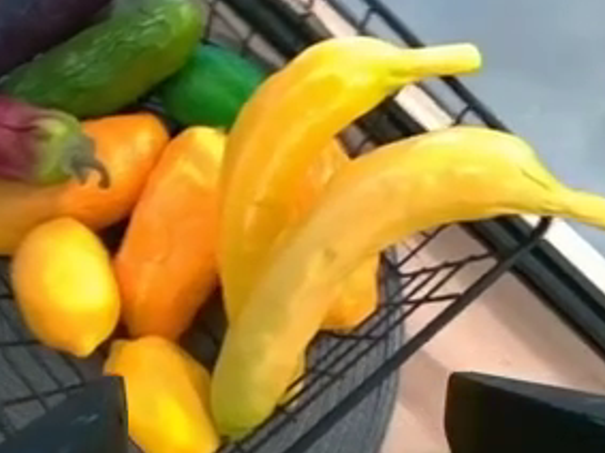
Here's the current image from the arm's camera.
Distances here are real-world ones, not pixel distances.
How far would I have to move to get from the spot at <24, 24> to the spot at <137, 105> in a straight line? about 7.0cm
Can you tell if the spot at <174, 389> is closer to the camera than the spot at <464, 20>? yes
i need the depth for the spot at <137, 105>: about 37.5cm
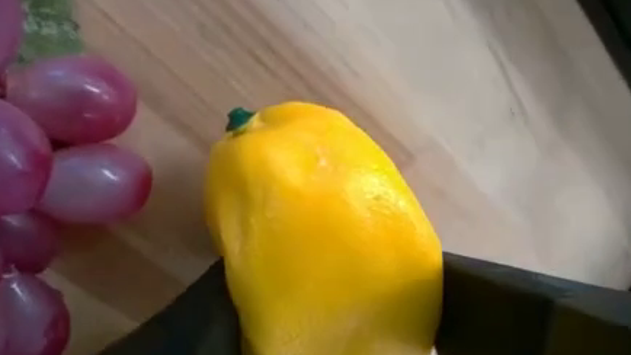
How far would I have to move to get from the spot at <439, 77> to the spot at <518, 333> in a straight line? about 7.8cm
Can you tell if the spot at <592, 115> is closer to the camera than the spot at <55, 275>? no
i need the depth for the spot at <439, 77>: about 12.8cm
